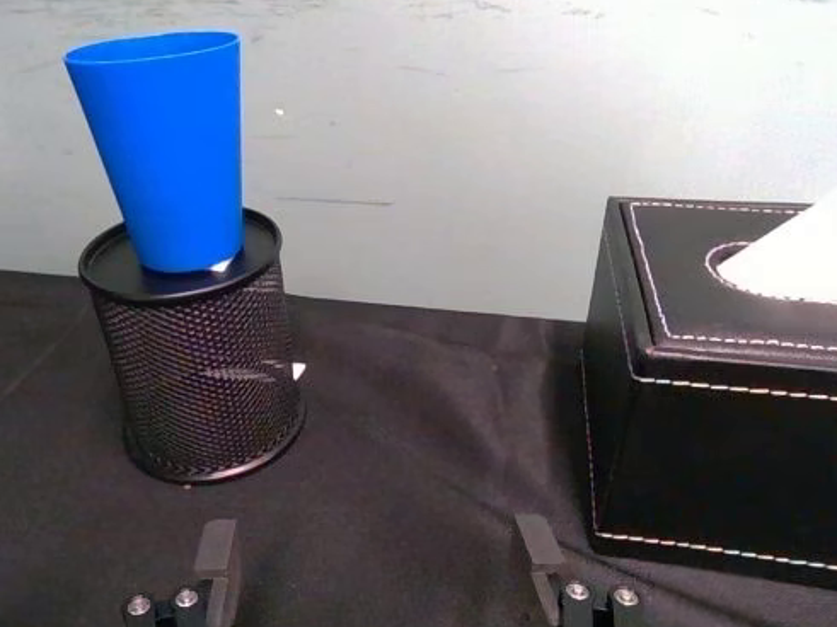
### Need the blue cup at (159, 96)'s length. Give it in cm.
Approximately 9.4 centimeters

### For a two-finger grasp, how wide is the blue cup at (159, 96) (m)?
Approximately 0.050 meters

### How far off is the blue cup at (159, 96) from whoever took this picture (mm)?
Approximately 222 millimeters

